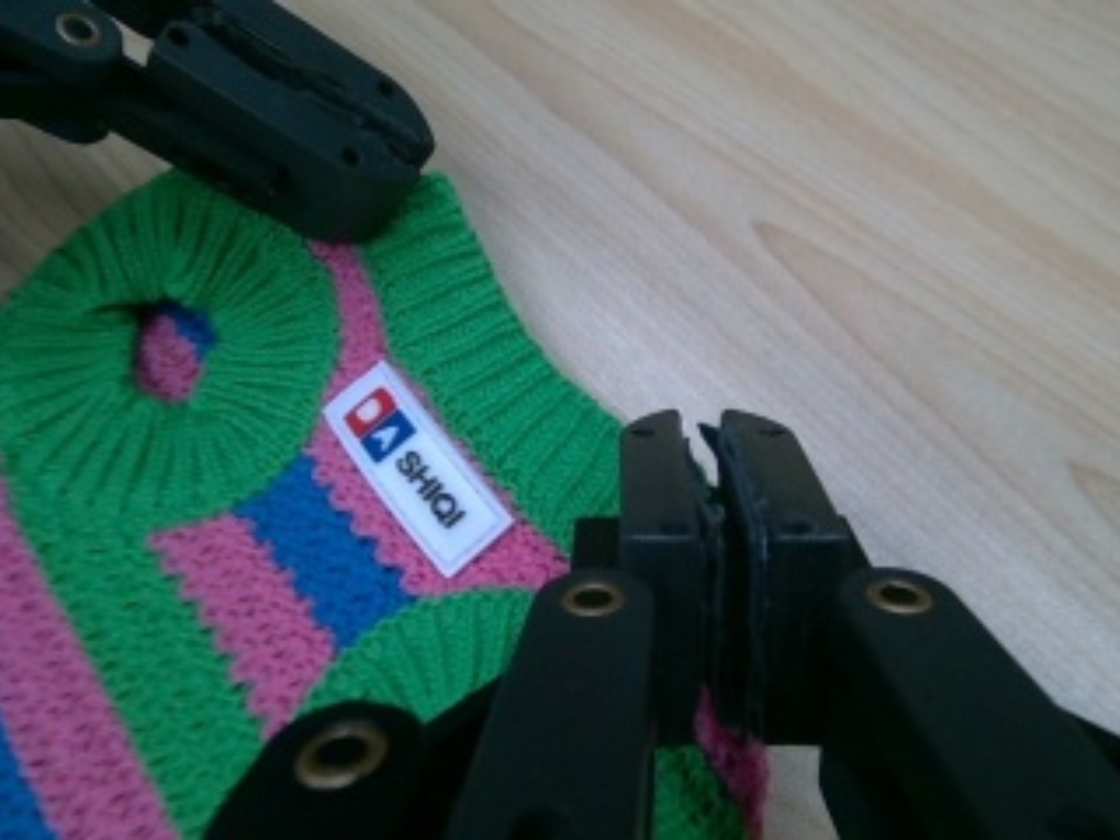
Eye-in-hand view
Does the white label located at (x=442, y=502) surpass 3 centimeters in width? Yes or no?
no

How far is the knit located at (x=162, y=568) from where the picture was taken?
roughly 10.7 centimeters

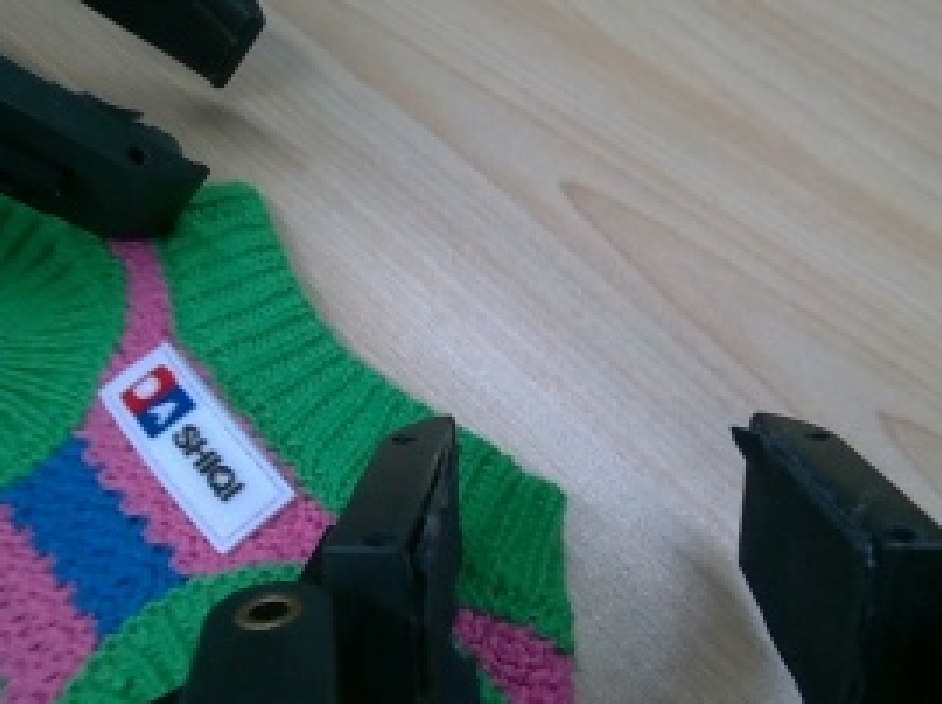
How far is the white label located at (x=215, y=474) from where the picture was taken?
roughly 10.5 centimeters

